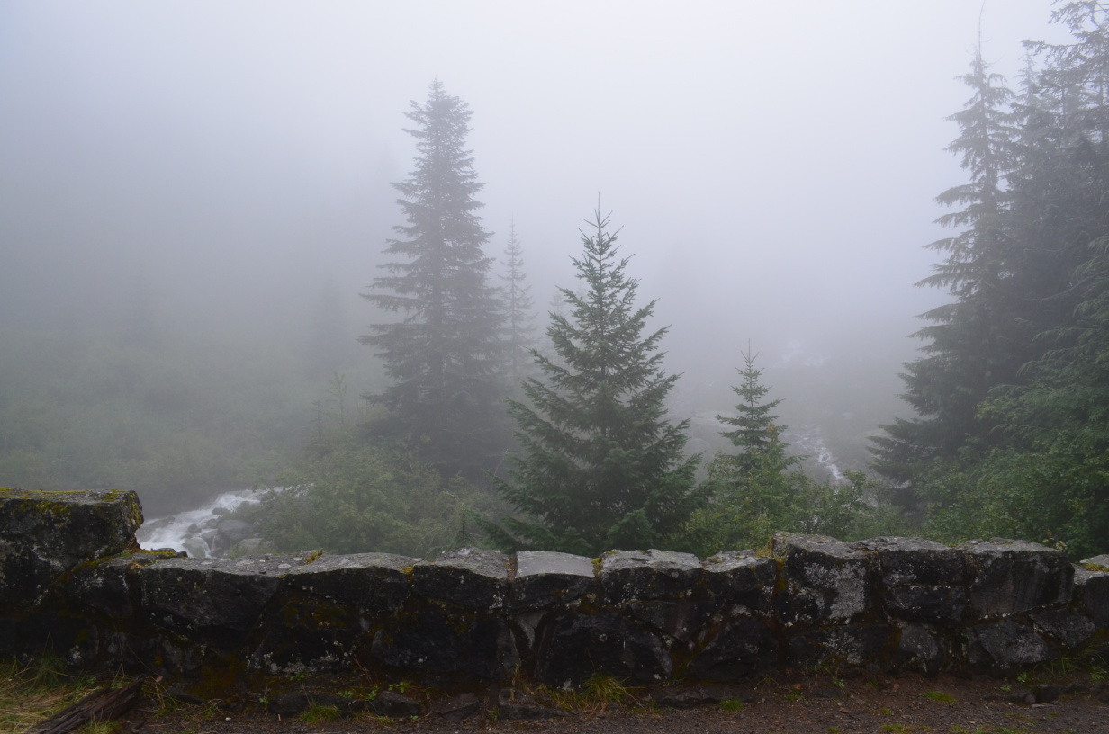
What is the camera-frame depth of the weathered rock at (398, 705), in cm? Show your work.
Opposite edges: (371, 701), (420, 708)
True size parallel to the image plane ≈ 28.6 cm
Apparent size = √((420 - 371)² + (708 - 701)²) = 49 px
Focal length ≈ 500 px
Depth = focal length · true size / apparent size = 500 · 28.6 / 49 = 291.8 cm
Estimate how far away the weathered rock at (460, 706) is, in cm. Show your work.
Opposite edges: (442, 717), (478, 698)
True size parallel to the image plane ≈ 23.7 cm
Apparent size = √((478 - 442)² + (717 - 698)²) = 41 px
Depth = focal length · true size / apparent size = 500 · 23.7 / 41 = 289.0 cm
